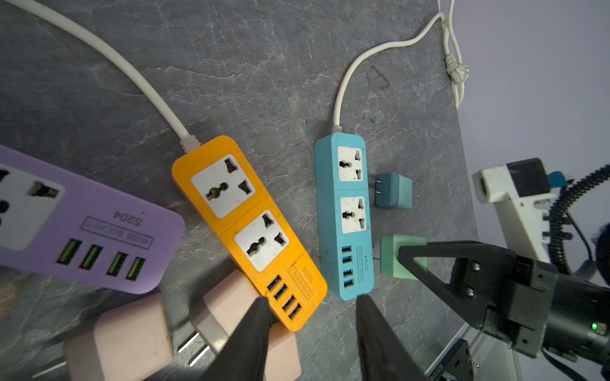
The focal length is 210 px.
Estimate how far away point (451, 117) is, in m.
0.42
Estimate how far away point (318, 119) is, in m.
0.25
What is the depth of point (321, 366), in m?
0.22
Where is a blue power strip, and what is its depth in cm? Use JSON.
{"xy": [342, 177], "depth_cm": 21.9}
